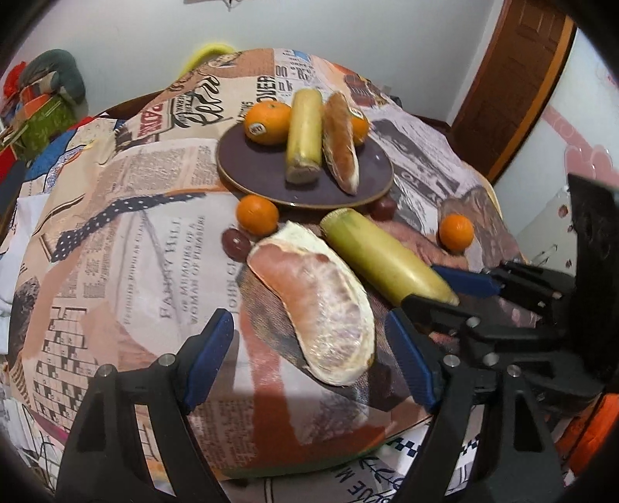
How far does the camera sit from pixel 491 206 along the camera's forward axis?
1.006ft

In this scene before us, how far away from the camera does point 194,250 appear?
0.531 feet

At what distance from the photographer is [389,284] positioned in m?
0.150

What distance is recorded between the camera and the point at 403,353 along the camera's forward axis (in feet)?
0.272

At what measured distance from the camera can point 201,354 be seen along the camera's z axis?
0.238 ft

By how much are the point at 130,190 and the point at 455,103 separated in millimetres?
2579

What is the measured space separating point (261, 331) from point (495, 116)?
2315mm

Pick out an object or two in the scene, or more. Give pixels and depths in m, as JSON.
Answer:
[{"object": "pomelo wedge", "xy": [313, 302], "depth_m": 0.143}]

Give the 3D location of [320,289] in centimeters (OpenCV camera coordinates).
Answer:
(0.6, 2.5, 14.7)

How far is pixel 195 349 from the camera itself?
0.075m

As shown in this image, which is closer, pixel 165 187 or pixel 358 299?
pixel 358 299

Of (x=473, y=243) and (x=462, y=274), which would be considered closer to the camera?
(x=462, y=274)

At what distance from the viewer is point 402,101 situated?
163.8cm

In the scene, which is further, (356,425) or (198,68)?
(198,68)

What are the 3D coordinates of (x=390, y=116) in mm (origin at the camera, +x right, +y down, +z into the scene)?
(155, -258, 390)

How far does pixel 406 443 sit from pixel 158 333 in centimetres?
18.0

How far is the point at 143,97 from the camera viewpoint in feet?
1.902

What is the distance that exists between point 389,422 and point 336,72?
0.744 metres
